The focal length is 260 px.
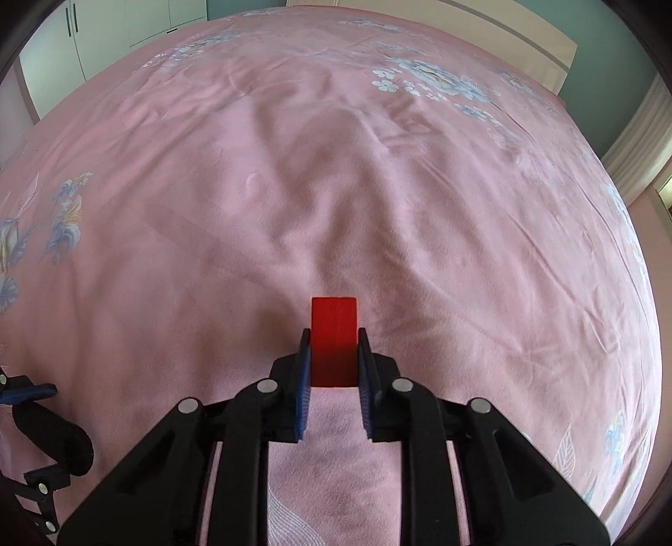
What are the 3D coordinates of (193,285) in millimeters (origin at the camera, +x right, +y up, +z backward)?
(-80, -6, -133)

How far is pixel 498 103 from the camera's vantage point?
359 millimetres

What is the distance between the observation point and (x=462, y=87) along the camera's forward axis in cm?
35.3

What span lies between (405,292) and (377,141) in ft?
0.460

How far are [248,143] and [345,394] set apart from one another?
8.06 inches

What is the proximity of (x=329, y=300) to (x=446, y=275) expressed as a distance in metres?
0.082

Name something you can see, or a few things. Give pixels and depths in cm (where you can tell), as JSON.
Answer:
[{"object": "red block", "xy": [333, 323], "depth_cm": 11.0}, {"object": "foam roll", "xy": [55, 437]}, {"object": "bedspread", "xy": [336, 189], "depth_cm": 17.4}, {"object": "curtain", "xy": [642, 139]}]

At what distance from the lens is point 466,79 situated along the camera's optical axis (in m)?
0.403

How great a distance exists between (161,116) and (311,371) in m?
0.324

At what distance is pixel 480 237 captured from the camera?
16.9 cm

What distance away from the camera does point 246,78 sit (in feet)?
0.860

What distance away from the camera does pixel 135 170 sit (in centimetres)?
16.9

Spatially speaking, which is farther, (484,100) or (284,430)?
(484,100)

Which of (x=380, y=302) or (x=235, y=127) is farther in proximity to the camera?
(x=235, y=127)

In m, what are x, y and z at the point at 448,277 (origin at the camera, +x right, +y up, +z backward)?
(0.072, -0.002, -0.150)

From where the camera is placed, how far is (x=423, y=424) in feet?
0.203

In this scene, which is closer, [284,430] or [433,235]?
[284,430]

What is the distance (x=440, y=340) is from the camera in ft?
0.431
